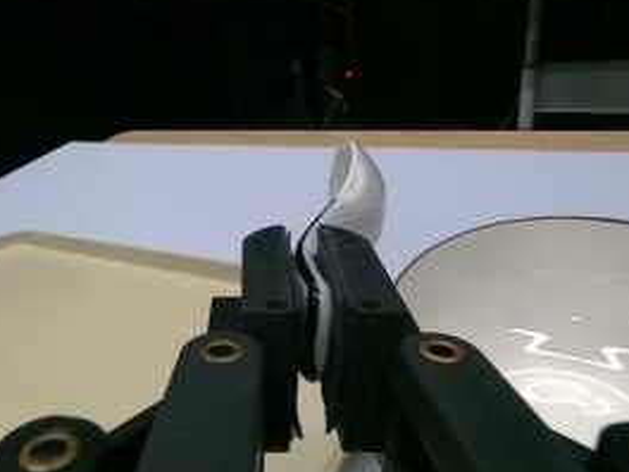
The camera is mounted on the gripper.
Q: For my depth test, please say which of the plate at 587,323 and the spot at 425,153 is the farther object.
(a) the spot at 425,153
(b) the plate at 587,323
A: (a) the spot at 425,153
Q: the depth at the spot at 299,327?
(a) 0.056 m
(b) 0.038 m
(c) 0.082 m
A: (c) 0.082 m
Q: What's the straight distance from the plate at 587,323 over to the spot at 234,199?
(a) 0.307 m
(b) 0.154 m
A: (a) 0.307 m
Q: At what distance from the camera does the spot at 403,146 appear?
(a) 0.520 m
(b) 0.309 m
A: (a) 0.520 m
